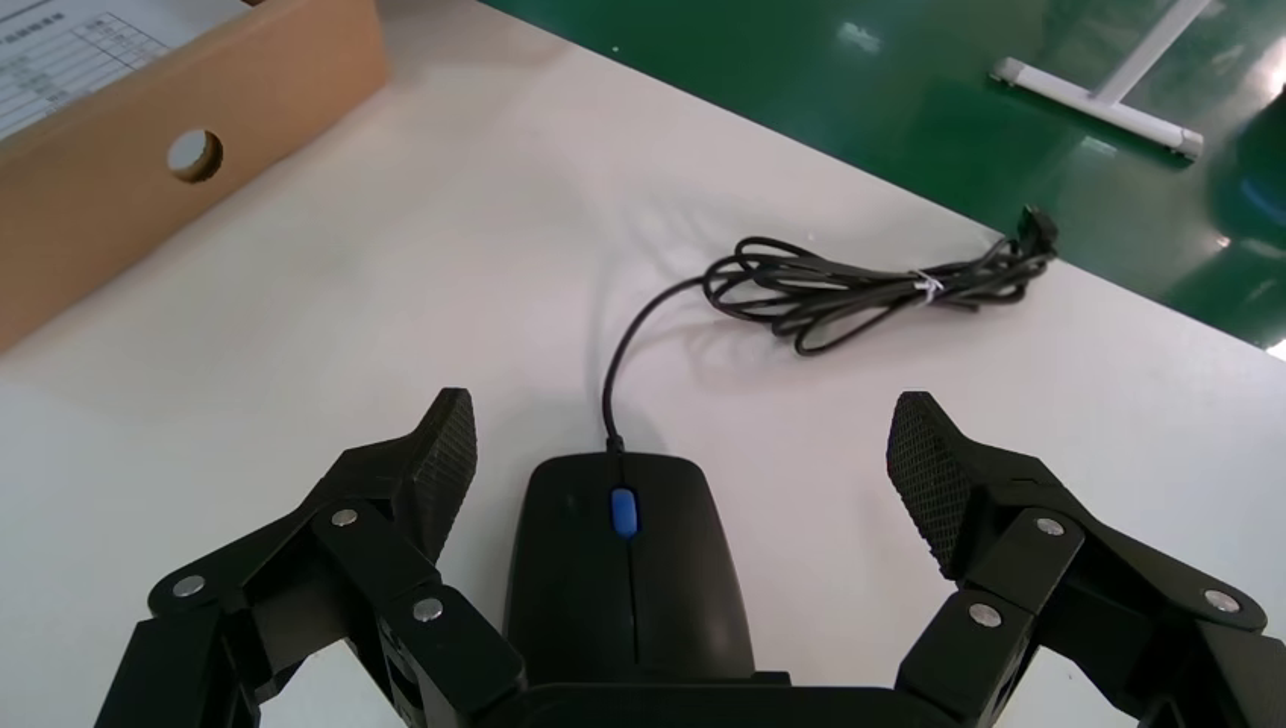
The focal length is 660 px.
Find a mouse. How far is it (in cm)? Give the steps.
Pixel: (622, 605)
Edge pixels: (512, 569), (733, 565)
Apparent size = sqrt((733 - 512)^2 + (569 - 565)^2) = 221 px
True size: about 5.8 cm
Distance from the camera = focal length * true size / apparent size = 660 * 5.8 / 221 = 17.3 cm
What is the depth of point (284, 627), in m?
0.092
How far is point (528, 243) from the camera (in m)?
0.257
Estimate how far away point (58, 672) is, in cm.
16.3
